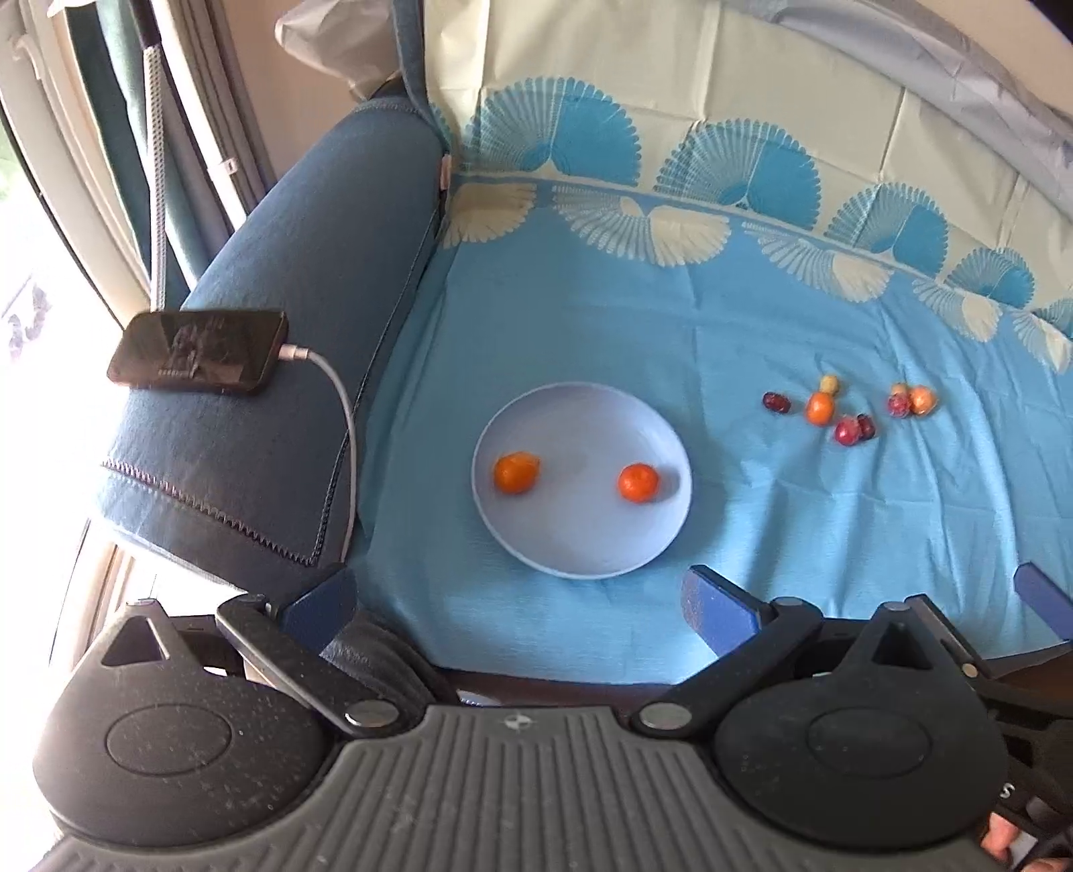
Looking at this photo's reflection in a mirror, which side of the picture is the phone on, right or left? right
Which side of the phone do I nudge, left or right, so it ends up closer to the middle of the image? left
